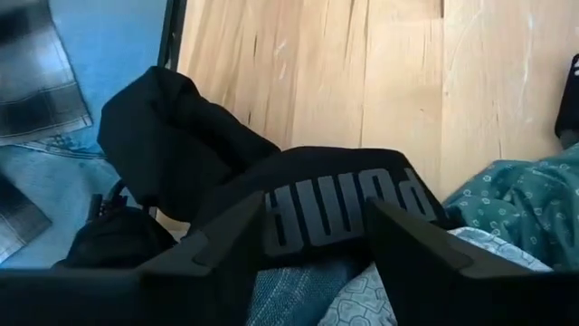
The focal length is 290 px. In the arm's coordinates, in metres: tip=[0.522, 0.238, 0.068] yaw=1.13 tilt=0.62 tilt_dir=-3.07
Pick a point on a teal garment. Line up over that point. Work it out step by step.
Teal garment: at (516, 202)
Spot straight below the gripper: (346, 213)
Offset right in the image ≈ 0.085 m
Offset up in the image ≈ 0.006 m
Image right, in the arm's axes = (cos(yaw), sin(yaw)) = (cos(1.13), sin(1.13)) = (0.427, 0.904)
Image up, in the arm's axes = (-sin(yaw), cos(yaw)) = (-0.904, 0.427)
Move = offset right × image right + offset up × image up = 0.085 × (0.427, 0.904) + 0.006 × (-0.904, 0.427) = (0.031, 0.079) m
New position = tip + move = (0.522, 0.238) + (0.031, 0.079) = (0.553, 0.317) m
Length of the move = √(0.031² + 0.079²) = 0.085 m
Lined up before the move (within 0.02 m)? 0.085 ≥ 0.02, so no
